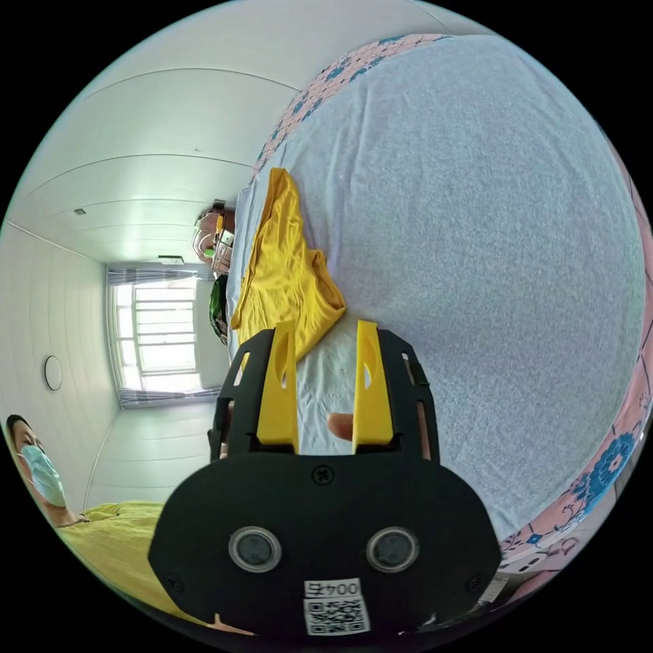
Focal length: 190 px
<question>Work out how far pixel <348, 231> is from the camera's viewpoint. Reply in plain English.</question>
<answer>The camera is separated from pixel <348, 231> by 19.9 cm.</answer>
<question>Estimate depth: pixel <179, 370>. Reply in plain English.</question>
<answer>Looking through the camera, pixel <179, 370> is about 322.7 cm away.</answer>
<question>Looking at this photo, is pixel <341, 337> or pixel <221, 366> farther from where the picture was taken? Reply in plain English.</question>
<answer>In this photo, of pixel <341, 337> and pixel <221, 366>, the more distant one is pixel <221, 366>.</answer>
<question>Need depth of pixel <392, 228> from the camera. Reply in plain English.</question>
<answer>The camera sees pixel <392, 228> at a depth of 15.3 cm.</answer>
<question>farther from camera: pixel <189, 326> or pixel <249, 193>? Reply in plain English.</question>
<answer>Seen from the camera, of pixel <189, 326> and pixel <249, 193> the further one is pixel <189, 326>.</answer>
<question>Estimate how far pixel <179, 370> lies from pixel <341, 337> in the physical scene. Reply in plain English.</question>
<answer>Measured in 3D, the distance from pixel <341, 337> to pixel <179, 370> is 443.4 cm.</answer>
